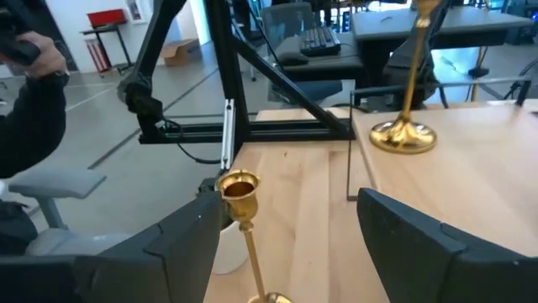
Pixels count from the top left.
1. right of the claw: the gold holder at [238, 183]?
Nope
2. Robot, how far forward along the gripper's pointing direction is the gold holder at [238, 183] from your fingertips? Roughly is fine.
8 cm
